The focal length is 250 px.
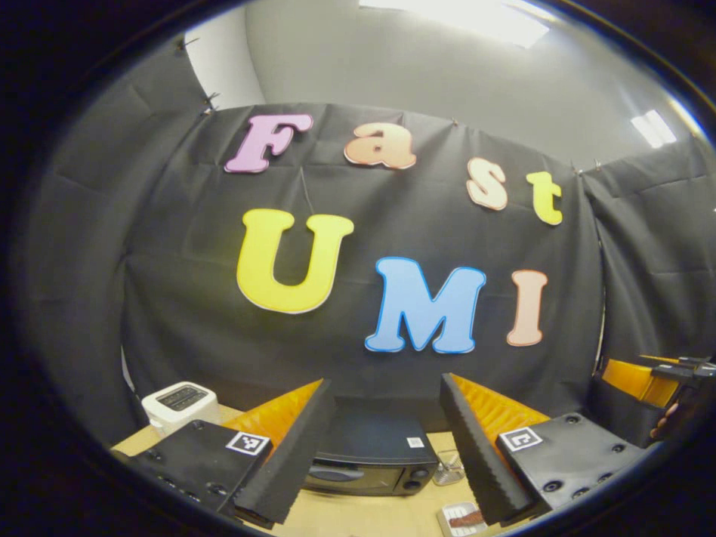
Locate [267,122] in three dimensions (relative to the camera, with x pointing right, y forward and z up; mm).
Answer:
(-401, 798, 698)

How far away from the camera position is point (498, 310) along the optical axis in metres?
0.698

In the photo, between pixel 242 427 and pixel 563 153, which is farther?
pixel 563 153

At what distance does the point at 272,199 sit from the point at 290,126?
1.346 ft

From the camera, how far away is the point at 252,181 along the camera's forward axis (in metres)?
0.750

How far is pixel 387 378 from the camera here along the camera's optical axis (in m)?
0.644

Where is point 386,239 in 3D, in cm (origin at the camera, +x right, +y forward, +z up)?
(8.5, 72.3, 10.2)

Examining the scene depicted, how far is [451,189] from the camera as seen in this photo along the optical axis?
75.7cm

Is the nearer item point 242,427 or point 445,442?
point 242,427

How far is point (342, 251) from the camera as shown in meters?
0.715

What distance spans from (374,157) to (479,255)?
52.8 cm

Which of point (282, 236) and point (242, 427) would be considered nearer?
point (242, 427)

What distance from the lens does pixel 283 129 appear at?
794mm

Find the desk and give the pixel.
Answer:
[365, 517]

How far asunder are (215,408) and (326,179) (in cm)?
86.5

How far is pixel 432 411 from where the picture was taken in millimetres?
631

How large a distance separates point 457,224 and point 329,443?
2.567 ft

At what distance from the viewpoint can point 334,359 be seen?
65.2 cm
